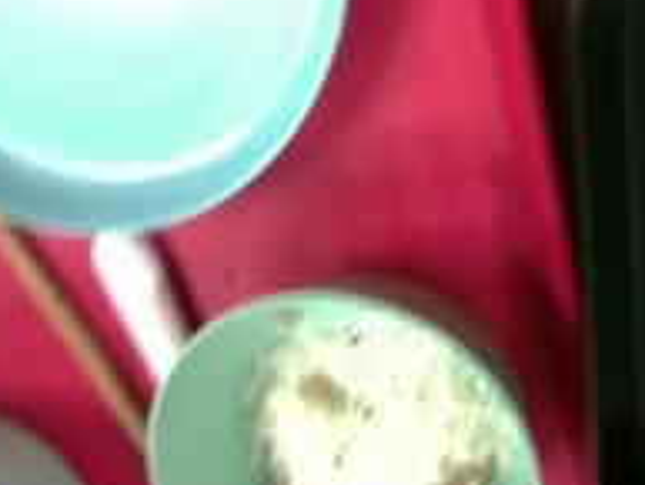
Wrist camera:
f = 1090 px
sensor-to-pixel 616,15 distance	287 millimetres
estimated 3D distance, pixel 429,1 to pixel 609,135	66 millimetres
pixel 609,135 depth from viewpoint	299 millimetres
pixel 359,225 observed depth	348 millimetres
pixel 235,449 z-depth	370 millimetres
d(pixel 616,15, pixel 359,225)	108 millimetres
